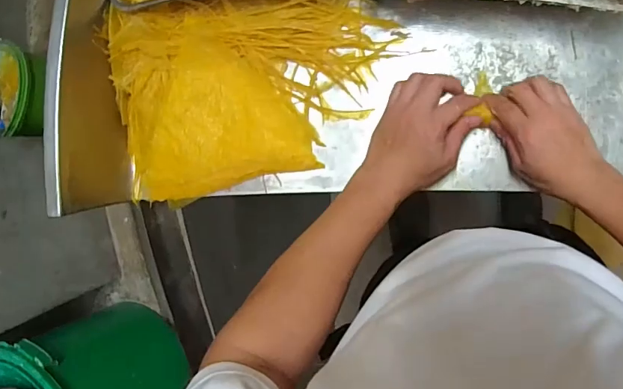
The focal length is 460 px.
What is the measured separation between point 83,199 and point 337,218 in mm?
319

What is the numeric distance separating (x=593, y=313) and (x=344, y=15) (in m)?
0.435

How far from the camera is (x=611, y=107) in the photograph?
0.465m

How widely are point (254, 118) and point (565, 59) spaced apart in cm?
38.5

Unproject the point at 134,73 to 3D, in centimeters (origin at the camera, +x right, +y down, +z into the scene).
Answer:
(-24.4, -16.5, 57.8)

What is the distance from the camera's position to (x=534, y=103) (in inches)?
17.03

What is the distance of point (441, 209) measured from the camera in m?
1.348

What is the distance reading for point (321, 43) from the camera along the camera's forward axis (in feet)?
1.773

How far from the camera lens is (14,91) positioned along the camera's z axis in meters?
1.048

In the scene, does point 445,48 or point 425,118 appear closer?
point 425,118

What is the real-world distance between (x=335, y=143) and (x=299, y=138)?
4.4 centimetres

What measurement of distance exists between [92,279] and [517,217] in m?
1.220

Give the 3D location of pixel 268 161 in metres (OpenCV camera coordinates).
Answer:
(-0.054, -0.041, 0.572)

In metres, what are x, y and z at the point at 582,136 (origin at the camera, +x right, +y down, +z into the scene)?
(0.273, -0.067, 0.412)

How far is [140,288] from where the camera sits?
129.4 centimetres

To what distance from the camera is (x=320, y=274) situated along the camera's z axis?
41.2 centimetres

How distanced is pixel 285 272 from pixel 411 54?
0.297 meters

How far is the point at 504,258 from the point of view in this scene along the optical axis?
0.335m

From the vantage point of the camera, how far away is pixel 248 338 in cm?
37.6
